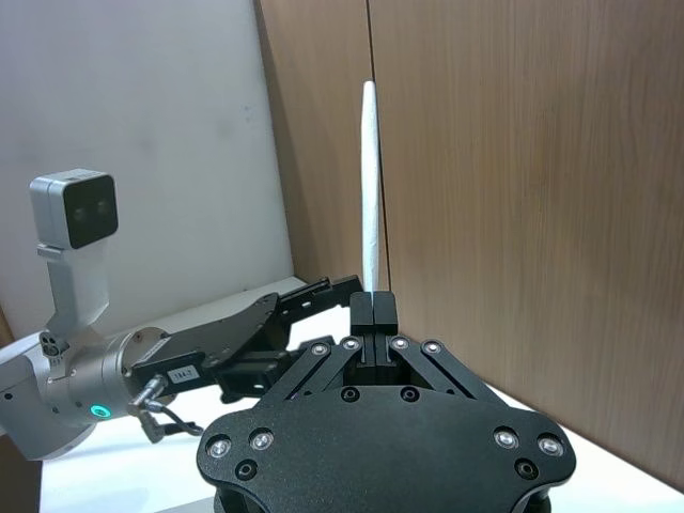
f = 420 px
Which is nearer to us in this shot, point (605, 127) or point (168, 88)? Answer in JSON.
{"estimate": "point (605, 127)"}
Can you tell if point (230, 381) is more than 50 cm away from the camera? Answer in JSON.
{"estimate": false}
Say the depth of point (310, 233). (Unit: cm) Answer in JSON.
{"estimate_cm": 88.0}
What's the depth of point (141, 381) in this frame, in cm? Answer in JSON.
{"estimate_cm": 27.0}
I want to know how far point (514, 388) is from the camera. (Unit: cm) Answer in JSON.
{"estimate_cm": 50.0}
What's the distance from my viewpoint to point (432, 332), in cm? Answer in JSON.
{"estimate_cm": 61.1}
